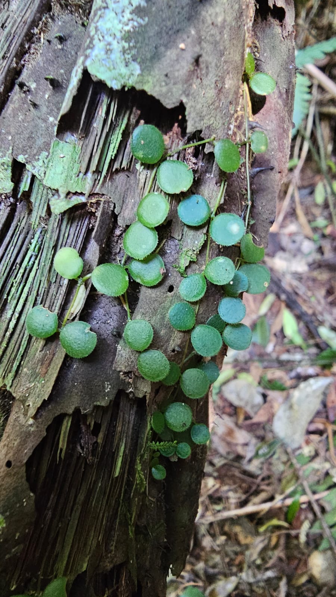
A string stretched from the thin plant stem near [247, 156] to the dry stick near [300, 163] would measure 0.266 meters.
In reality, the peperomia plant near [190, 287] is 0.066 meters wide.
Measured end to end, the peperomia plant near [190, 287] is approximately 0.137 meters.
By my estimate, the dry stick near [300, 163] is 0.401 meters from the camera.
The Euclidean distance from the small fern leaf near [301, 101] to the peperomia plant near [190, 287] measures 0.266 meters.
